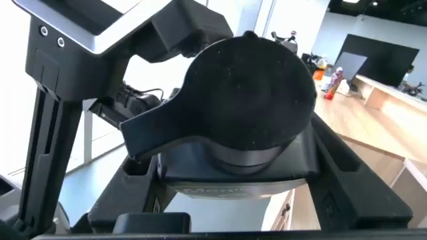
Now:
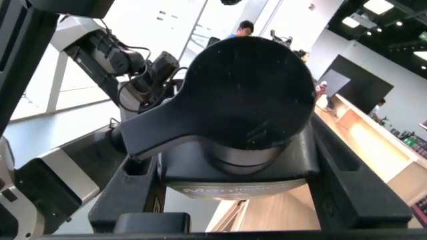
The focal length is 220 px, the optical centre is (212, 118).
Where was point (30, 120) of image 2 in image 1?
[74, 172]
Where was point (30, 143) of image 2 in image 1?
[76, 194]
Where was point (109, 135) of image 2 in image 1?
hidden
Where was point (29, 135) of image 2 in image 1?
[74, 188]
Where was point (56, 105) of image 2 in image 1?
[91, 154]
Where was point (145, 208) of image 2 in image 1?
on the gripper
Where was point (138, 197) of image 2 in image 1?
on the gripper
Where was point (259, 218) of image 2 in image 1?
[308, 223]
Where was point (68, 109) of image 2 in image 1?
[101, 155]
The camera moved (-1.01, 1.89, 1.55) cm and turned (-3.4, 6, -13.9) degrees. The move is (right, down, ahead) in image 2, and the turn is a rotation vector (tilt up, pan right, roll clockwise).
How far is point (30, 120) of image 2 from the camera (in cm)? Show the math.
In image 1: (74, 172)
Lens distortion: small
Without the rotation = (74, 172) rotated by (3.4, -6, 13.9) degrees = (33, 122)
Disparity in x = 33 - 30 = 3 px, too small to triangulate
Estimated depth ≈ 118.7 cm
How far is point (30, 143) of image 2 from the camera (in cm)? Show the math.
In image 1: (76, 194)
Lens distortion: small
Without the rotation = (76, 194) rotated by (3.4, -6, 13.9) degrees = (30, 145)
Disparity in y = 145 - 143 = 2 px, too small to triangulate
Estimated depth ≈ 108.0 cm
